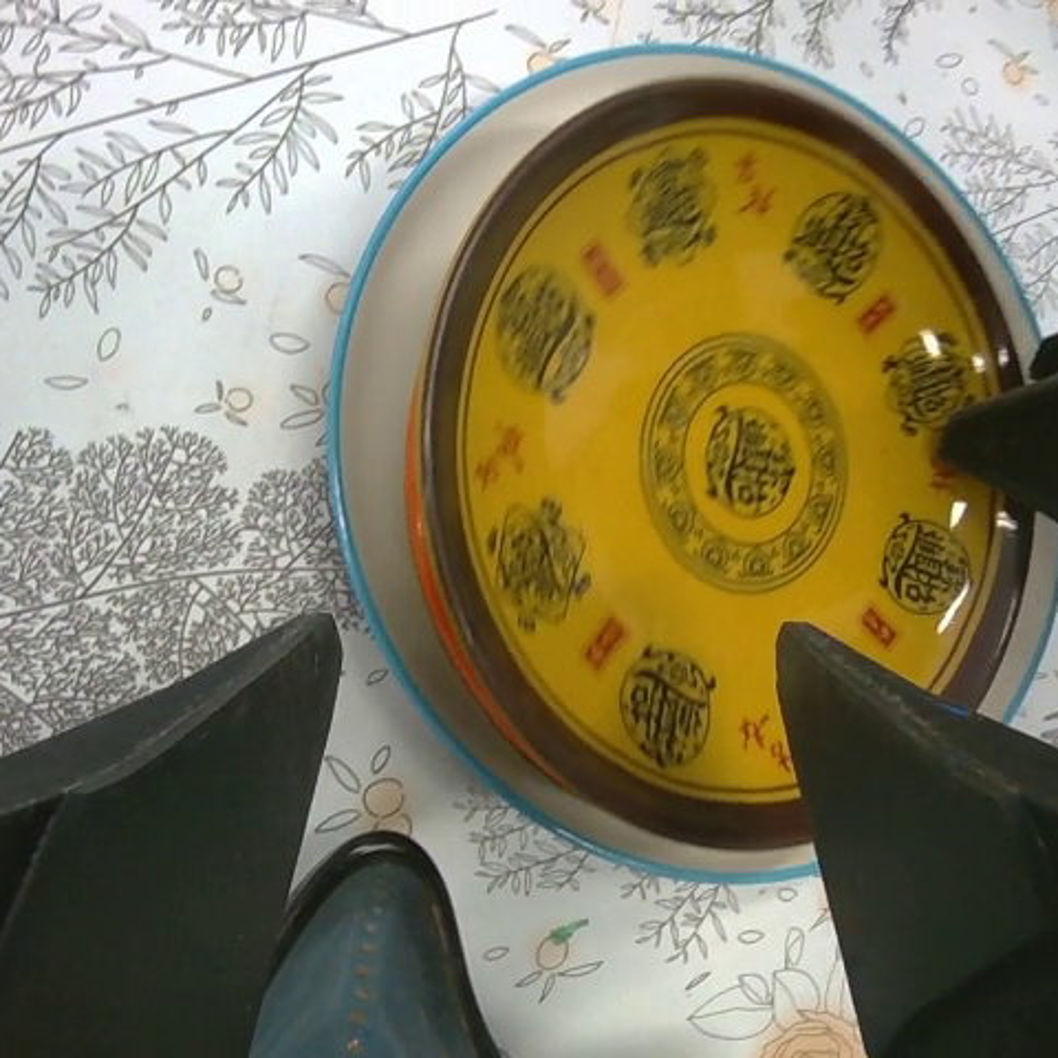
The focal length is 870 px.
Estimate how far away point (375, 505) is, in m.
0.179
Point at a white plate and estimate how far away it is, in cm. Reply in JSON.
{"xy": [382, 342], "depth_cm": 18.4}
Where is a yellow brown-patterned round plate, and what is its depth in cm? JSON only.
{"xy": [715, 331], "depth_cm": 18.1}
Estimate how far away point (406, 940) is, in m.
0.170
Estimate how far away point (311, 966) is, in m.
0.164
